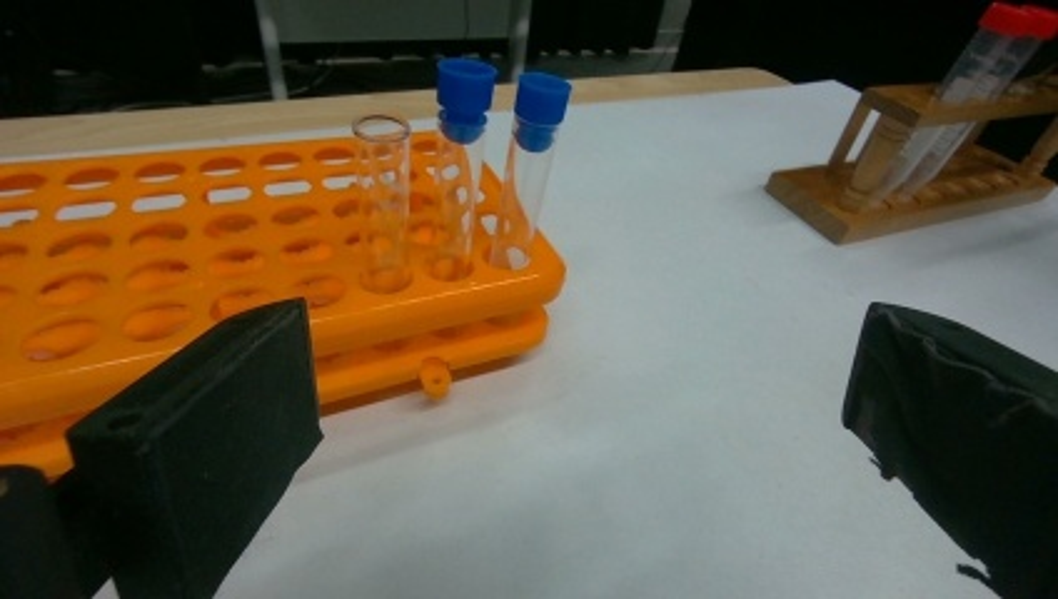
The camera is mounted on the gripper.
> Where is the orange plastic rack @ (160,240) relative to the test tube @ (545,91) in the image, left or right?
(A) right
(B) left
B
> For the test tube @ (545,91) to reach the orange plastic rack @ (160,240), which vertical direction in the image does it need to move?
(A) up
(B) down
B
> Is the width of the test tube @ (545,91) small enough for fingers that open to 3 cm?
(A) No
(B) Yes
B
